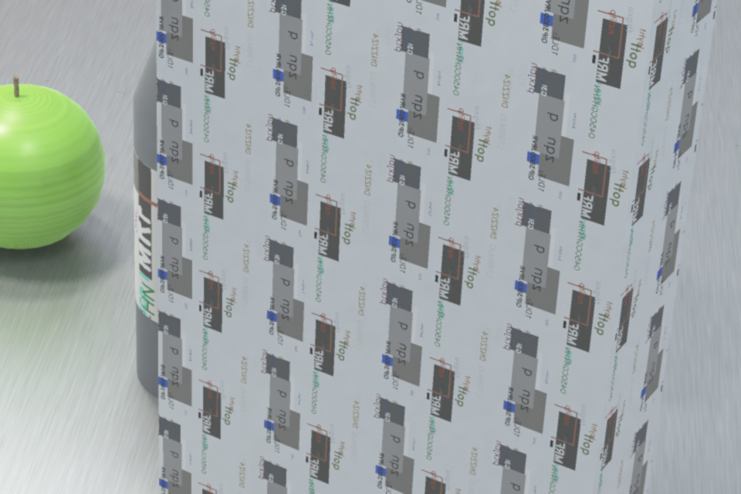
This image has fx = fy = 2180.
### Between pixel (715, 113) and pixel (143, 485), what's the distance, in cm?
About 45.7cm.

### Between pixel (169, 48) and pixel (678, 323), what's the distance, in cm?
About 34.4cm.

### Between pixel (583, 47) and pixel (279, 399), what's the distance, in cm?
About 21.4cm.

